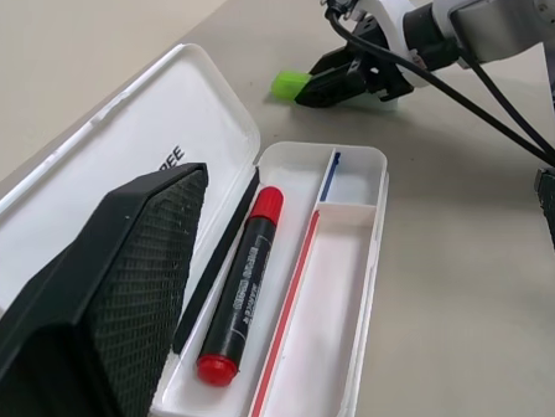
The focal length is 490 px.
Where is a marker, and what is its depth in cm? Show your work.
Location: (226, 339)
Opposite edges: (227, 281), (259, 291)
Size in pixels = sqrt((259 - 227)^2 + (291 - 281)^2) = 34 px
Physical size: about 1.6 cm
Depth = focal length * physical size / size in pixels = 490 * 1.6 / 34 = 23.1 cm
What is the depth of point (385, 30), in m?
0.347
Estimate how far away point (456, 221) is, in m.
0.287
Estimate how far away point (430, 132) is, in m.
0.362
